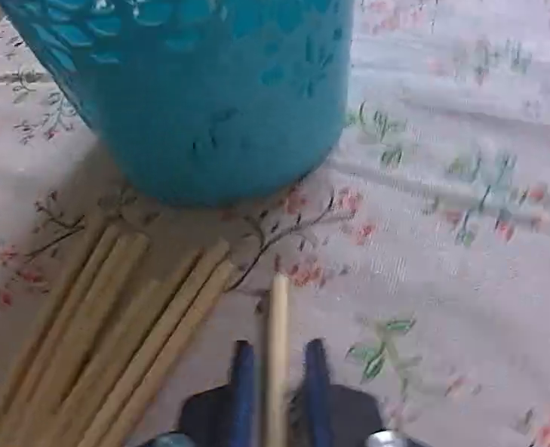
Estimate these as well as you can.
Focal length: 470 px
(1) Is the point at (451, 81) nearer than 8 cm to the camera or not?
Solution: no
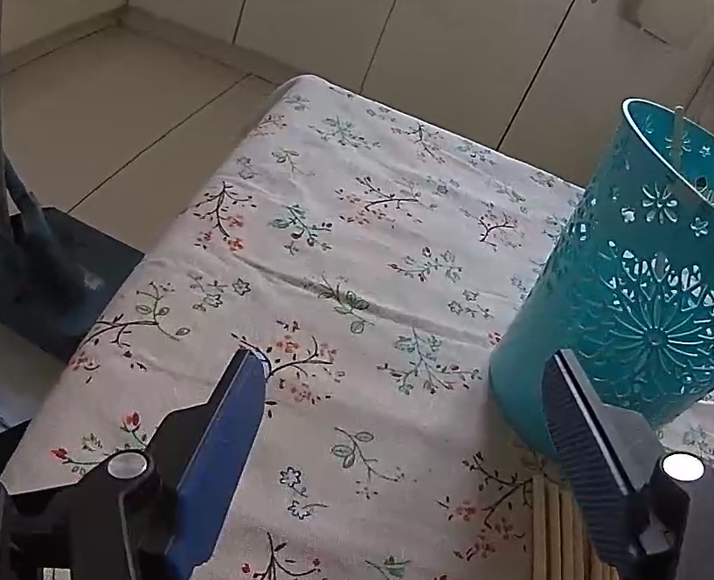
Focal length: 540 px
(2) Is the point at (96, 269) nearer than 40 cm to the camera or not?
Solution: no
